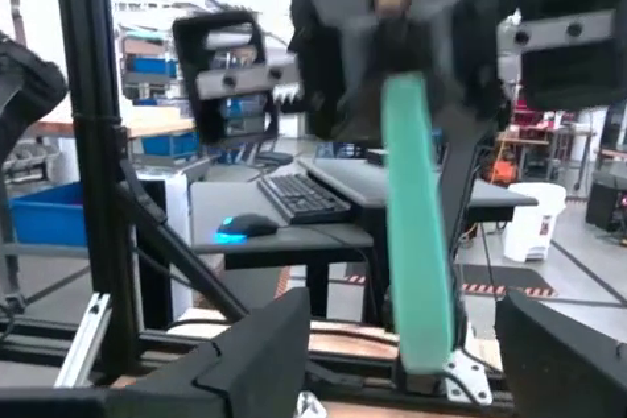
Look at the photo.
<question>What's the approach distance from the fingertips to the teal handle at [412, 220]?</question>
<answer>2.8 centimeters.</answer>
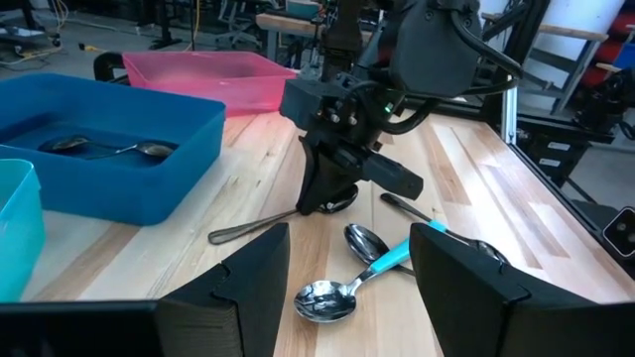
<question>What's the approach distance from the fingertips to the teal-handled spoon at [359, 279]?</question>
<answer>12.7 centimeters.</answer>
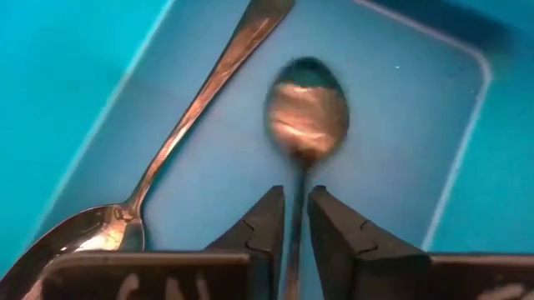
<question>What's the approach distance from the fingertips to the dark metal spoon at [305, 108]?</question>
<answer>2.5 centimeters.</answer>
